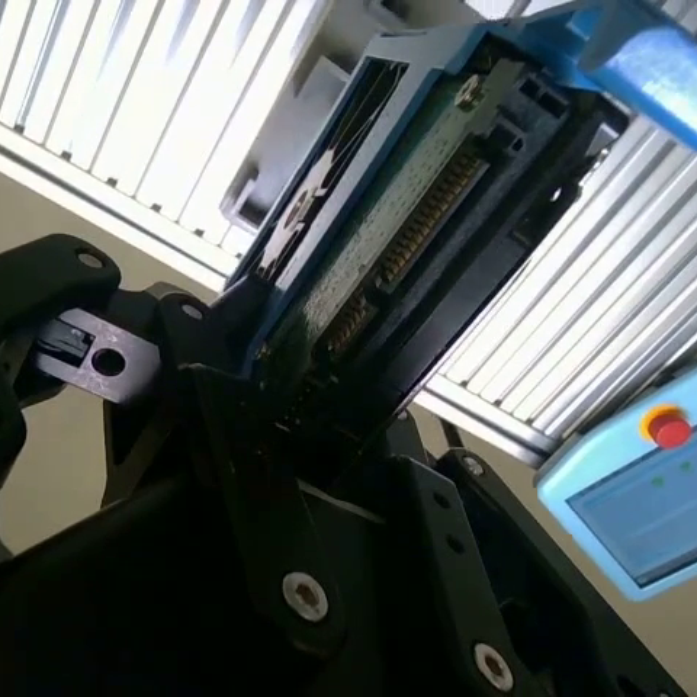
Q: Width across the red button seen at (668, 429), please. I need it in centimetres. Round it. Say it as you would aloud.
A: three centimetres
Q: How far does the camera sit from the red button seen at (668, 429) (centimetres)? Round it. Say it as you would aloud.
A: forty-eight centimetres
